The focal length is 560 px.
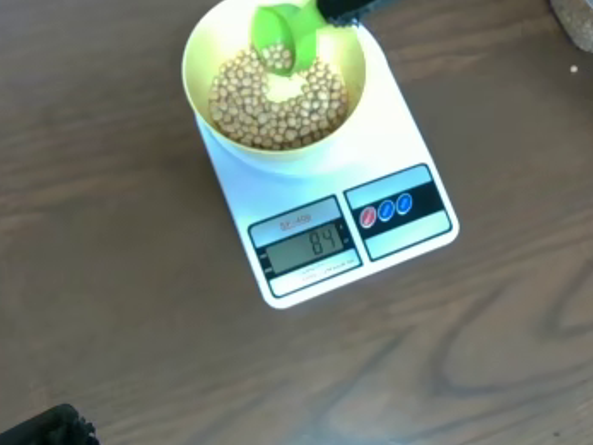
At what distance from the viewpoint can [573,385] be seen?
37.7cm

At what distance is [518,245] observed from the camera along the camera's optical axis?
410mm

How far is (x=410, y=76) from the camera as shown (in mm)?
454

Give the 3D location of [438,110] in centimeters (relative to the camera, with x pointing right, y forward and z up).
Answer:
(11.6, 44.5, 9.1)

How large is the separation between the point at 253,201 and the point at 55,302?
0.15 m

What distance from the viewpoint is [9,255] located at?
412 millimetres

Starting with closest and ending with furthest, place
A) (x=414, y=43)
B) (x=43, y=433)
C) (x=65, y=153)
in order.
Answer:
(x=43, y=433)
(x=65, y=153)
(x=414, y=43)

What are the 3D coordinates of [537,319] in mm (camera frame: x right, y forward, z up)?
(179, 393, -72)

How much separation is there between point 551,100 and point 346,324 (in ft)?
0.84

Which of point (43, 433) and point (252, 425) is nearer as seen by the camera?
point (43, 433)

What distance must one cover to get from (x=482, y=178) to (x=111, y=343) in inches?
11.75

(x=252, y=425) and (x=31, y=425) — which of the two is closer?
(x=31, y=425)

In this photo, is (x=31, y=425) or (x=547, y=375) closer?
(x=31, y=425)

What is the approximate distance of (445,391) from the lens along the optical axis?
379 mm

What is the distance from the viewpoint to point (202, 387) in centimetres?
38.2

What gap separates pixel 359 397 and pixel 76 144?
0.28 metres

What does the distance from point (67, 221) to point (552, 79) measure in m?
0.40

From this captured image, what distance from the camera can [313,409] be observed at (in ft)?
1.24

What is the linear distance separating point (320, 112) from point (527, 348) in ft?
0.74

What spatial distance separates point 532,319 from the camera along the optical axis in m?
0.39

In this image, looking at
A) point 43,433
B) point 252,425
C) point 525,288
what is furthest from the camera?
point 525,288

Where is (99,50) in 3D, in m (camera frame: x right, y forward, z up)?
(-0.152, 0.462, 0.134)

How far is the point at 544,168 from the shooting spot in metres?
0.43
